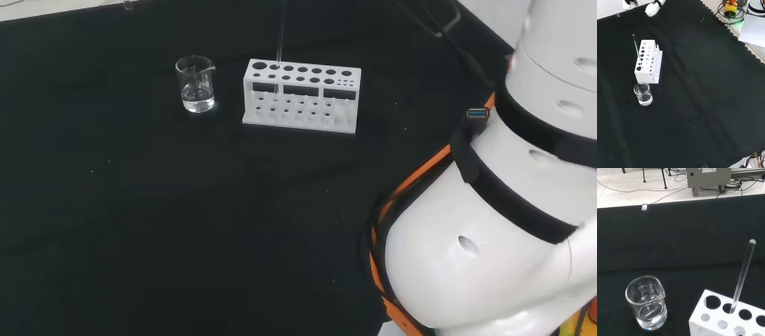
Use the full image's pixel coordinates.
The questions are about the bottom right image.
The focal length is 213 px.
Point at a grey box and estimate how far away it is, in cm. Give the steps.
Location: (708, 176)
Endpoints: (687, 182), (730, 182)
Span in pixels = 730 − 687 = 43 px
Real span ≈ 44.5 cm
Distance from the camera = focal length × real span / span in pixels = 213 × 44.5 / 43 = 220.4 cm
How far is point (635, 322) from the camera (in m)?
0.463
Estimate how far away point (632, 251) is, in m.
0.634
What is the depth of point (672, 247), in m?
0.630
